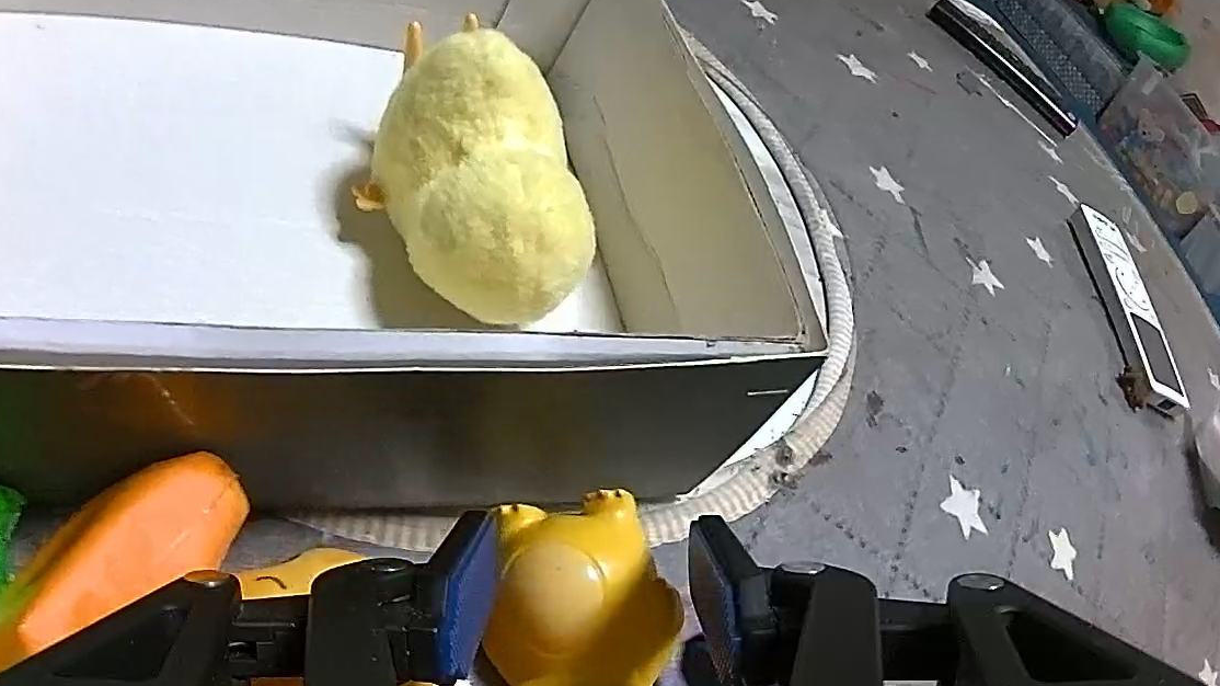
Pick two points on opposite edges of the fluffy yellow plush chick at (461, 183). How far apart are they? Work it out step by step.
True size ≈ 5.6 cm
Edges: (398, 237), (557, 104)
Size in the image = √((557 − 398)² + (237 − 104)²) = 207 px
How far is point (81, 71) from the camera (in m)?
0.224
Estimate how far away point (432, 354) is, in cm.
13.8
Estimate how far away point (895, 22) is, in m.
0.577
